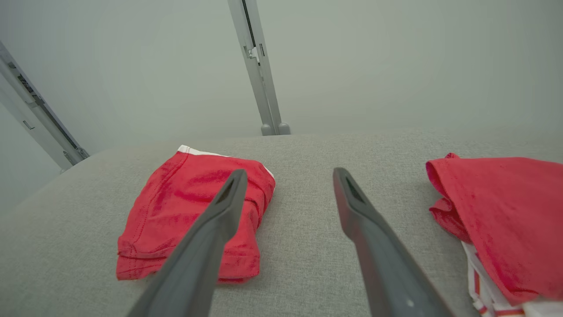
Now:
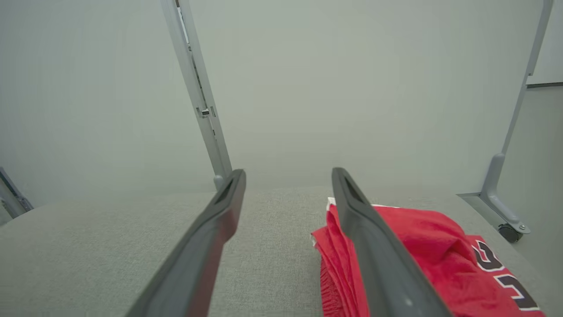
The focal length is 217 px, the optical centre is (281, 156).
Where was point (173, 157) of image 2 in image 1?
[220, 105]
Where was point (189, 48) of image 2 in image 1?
out of view
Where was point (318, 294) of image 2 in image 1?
[437, 237]
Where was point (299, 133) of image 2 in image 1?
[360, 73]
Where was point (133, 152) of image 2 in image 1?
[180, 101]
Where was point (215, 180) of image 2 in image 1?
[263, 129]
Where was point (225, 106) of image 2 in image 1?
[276, 43]
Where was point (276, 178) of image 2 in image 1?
[328, 127]
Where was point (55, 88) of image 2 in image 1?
[99, 34]
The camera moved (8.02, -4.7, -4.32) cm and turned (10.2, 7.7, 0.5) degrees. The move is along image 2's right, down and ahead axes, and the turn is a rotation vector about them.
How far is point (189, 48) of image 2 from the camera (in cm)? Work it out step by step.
Same point in image 1: out of view, so can't triangulate
Estimated depth ≈ 65.3 cm
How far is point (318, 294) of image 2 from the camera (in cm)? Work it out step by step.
Same point in image 1: (437, 237)
Lens distortion: small
Corrected for the turn = (437, 237) rotated by (-10.2, -7.7, -0.5) degrees = (408, 274)
Parallax in x = 408 - 318 = 90 px
Pixels from centre = 408 - 281 = 127 px
Depth = (focal length × move right - pixels from centre × move ahead) / parallax = (217 × 8.02 - 127 × (-4.32)) / 90 = (1740.34 - (-548.64)) / 90 = 2288.98 / 90 = 25.4 cm
